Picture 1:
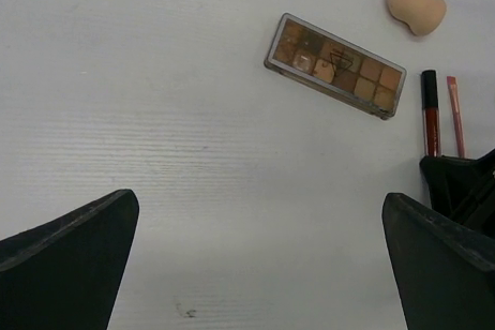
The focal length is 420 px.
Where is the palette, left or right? right
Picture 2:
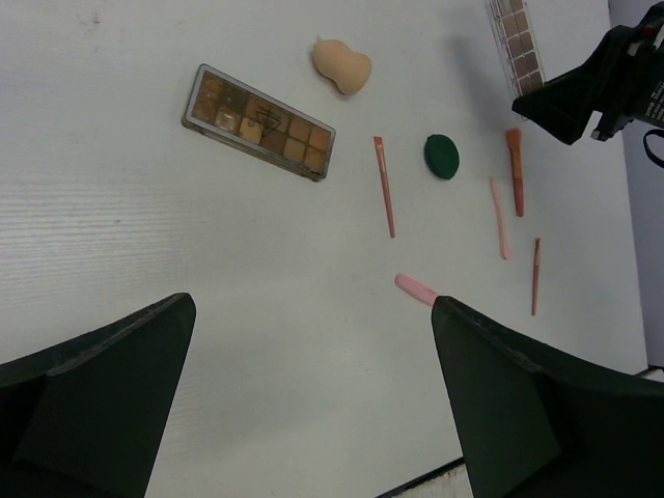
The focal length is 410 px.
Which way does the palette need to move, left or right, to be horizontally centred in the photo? right
